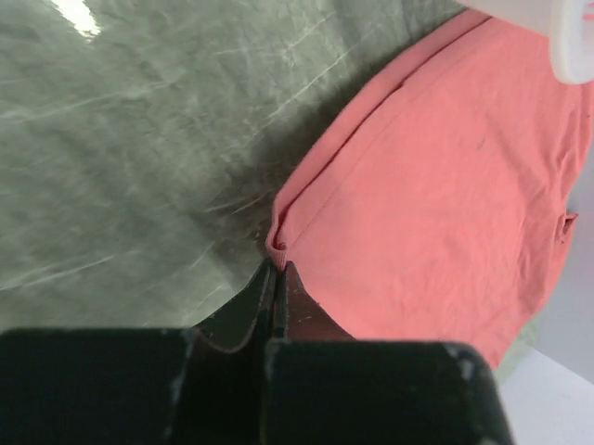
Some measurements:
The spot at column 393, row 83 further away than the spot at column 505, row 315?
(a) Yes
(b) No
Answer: (b)
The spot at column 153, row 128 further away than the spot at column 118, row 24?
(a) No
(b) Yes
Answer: (b)
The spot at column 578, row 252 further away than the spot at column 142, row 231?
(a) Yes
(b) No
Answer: (a)
